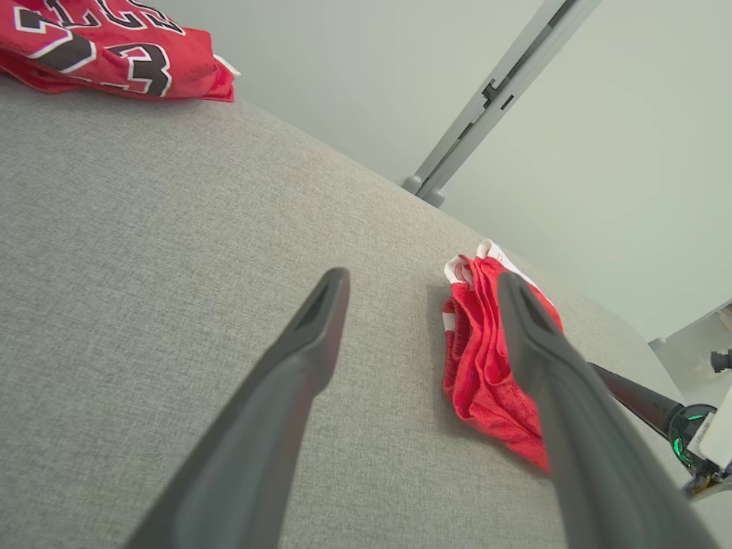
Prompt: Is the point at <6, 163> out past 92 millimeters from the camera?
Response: yes

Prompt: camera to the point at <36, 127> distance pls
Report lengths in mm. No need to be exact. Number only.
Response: 250

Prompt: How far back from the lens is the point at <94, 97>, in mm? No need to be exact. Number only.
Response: 292

